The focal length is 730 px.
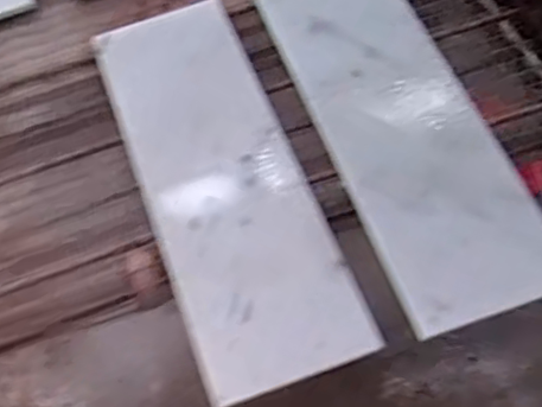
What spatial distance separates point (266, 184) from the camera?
747 millimetres

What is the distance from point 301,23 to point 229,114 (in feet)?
0.535

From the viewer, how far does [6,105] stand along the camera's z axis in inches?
34.13

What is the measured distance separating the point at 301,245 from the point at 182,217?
12.5cm

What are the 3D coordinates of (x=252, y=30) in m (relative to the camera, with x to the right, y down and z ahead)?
(-0.024, -0.219, 0.927)

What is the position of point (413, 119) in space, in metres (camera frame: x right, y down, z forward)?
(0.156, -0.093, 0.813)

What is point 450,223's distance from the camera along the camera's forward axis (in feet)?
2.350

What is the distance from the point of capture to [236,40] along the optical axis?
2.923 ft

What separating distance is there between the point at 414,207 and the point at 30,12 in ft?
1.861

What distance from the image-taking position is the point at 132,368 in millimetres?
1488

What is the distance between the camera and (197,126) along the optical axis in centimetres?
81.6

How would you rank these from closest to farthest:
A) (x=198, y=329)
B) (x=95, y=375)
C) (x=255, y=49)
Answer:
1. (x=198, y=329)
2. (x=255, y=49)
3. (x=95, y=375)

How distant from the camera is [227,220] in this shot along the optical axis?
2.394 feet

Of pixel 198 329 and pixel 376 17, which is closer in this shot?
pixel 198 329

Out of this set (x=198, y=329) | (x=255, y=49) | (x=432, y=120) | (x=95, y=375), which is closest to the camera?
(x=198, y=329)

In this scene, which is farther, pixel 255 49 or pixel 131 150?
pixel 255 49

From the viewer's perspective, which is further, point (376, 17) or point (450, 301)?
point (376, 17)

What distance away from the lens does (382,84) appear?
0.853 m

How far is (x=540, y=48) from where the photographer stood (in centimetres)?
84.6

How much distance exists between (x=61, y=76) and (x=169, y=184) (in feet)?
0.732

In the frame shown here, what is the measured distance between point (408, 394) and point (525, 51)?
0.746 m

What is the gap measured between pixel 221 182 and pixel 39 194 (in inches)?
8.53

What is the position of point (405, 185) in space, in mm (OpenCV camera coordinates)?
(134, -18, 743)
